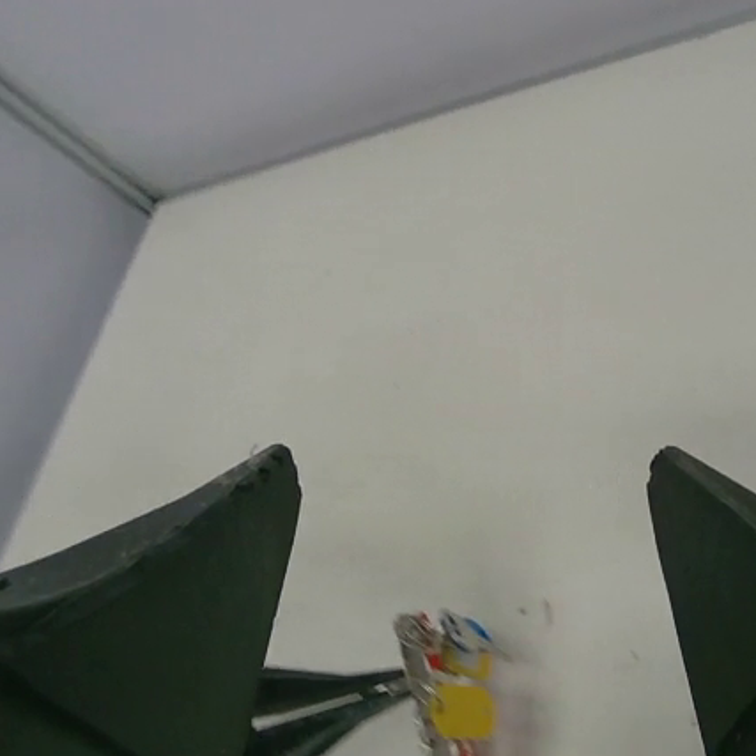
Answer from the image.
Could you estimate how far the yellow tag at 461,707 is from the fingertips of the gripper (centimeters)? 20
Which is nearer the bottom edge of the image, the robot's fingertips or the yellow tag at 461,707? the yellow tag at 461,707
